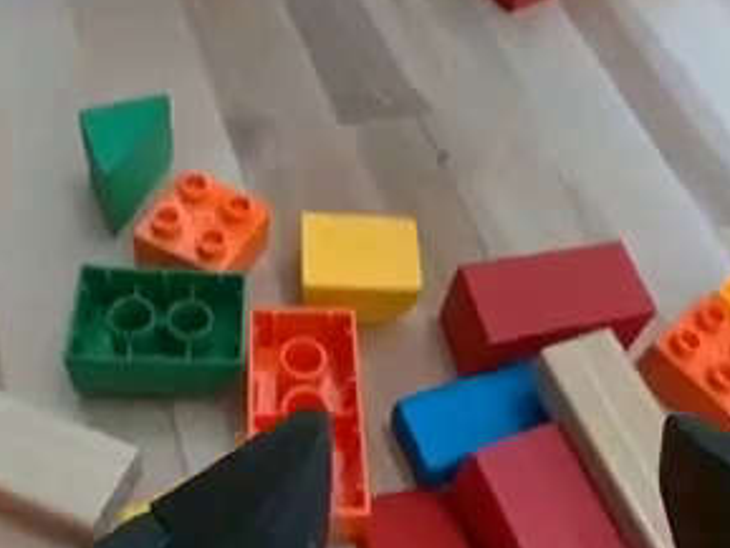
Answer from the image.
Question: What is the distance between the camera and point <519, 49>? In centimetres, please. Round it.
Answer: About 37 centimetres

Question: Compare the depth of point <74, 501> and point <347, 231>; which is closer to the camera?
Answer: Point <74, 501>

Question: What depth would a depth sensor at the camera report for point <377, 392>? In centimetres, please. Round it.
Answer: About 26 centimetres

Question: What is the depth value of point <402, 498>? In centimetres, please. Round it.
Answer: About 23 centimetres

